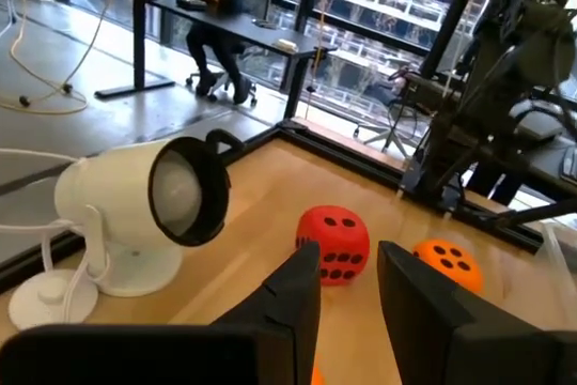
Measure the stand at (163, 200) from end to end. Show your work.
True size ~ 16.0 cm
Edges: (86, 241), (225, 169)
Size in the image = sqrt((225 - 86)**2 + (241 - 169)**2) = 157 px
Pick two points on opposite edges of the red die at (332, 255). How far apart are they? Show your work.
True size ~ 11.5 cm
Edges: (332, 205), (332, 285)
Size in the image = 285 - 205 = 80 px
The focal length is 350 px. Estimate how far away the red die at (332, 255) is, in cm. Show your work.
Distance from the camera = focal length * true size / size in the image = 350 * 11.5 / 80 = 50.3 cm
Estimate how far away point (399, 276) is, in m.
0.084
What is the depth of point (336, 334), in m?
0.442
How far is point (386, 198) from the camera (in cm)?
78.4
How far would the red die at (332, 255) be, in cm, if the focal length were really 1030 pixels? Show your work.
Distance from the camera = focal length * true size / size in the image = 1030 * 11.5 / 80 = 148.1 cm
